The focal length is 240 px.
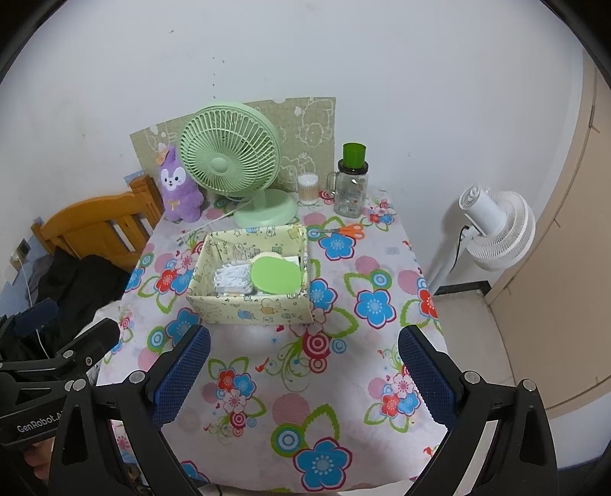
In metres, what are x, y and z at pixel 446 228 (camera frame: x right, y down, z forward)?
(0.578, -0.131, 0.818)

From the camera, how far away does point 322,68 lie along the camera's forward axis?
0.421 metres

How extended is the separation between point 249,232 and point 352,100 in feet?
1.387

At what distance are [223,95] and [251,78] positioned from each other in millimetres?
83

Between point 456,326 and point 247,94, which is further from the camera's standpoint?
point 456,326

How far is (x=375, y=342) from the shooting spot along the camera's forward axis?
1.240ft

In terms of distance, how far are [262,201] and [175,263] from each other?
0.906 ft

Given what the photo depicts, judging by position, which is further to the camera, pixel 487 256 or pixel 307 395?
pixel 487 256

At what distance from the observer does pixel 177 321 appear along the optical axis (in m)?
0.418

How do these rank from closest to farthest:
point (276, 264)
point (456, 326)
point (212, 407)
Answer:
point (212, 407), point (276, 264), point (456, 326)

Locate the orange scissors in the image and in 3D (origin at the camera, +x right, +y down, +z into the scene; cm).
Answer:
(349, 231), at (11.2, -7.2, 56.2)

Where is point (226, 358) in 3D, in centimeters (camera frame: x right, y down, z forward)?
(-13.5, 17.0, 37.0)

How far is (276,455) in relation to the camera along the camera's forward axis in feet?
0.853

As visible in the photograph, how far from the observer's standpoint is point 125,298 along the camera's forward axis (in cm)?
45.5

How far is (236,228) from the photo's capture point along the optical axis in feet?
1.942

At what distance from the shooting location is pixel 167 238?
58.4 cm

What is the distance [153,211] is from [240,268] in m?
0.478

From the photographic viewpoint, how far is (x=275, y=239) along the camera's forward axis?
1.462 ft
